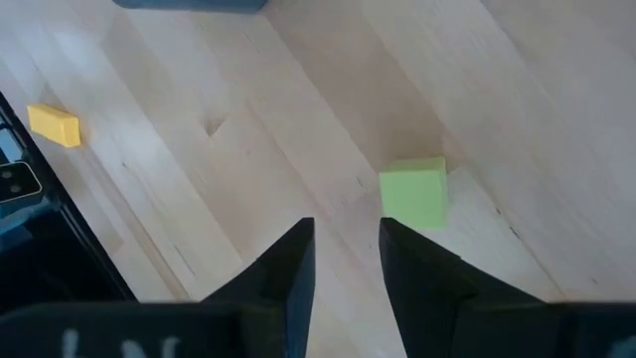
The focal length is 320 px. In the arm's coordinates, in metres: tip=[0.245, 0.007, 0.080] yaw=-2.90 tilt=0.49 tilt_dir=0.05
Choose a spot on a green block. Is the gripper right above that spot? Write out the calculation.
Green block: pixel (414, 194)
Going straight down, the gripper lands at: (400, 183)
Offset right in the picture ≈ 0.008 m
Offset up in the picture ≈ -0.005 m
Picture right, in the arm's axes = (cos(yaw), sin(yaw)) = (cos(-2.90), sin(-2.90)) = (-0.971, -0.239)
Picture up, in the arm's axes = (-sin(yaw), cos(yaw)) = (0.239, -0.971)
Move = offset right × picture right + offset up × picture up = 0.008 × (-0.971, -0.239) + (-0.005) × (0.239, -0.971) = (-0.009, 0.003) m
Target = tip + move = (0.245, 0.007) + (-0.009, 0.003) = (0.236, 0.010) m
Distance to move = √((-0.009)² + 0.003²) = 0.009 m
Lined up (within 0.02 m)? 0.009 < 0.02, so yes
